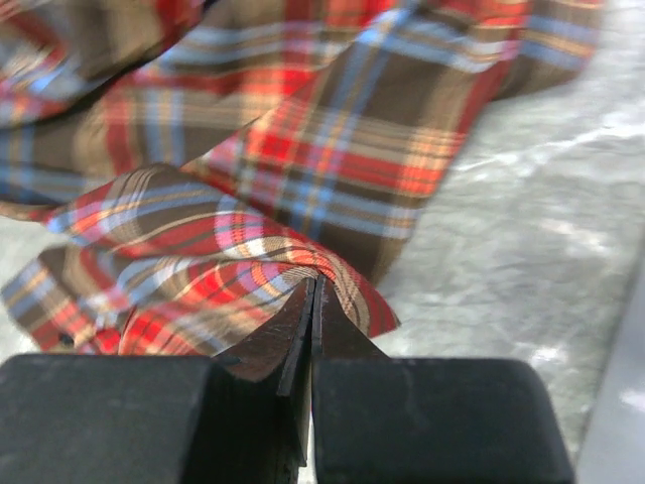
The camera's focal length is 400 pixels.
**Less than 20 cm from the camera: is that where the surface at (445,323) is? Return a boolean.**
false

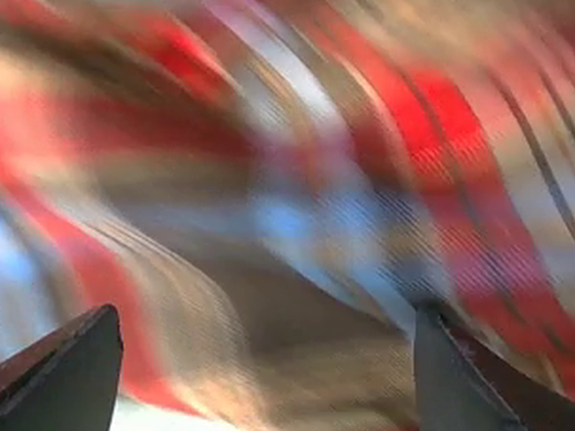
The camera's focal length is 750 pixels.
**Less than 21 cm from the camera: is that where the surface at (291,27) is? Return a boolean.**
true

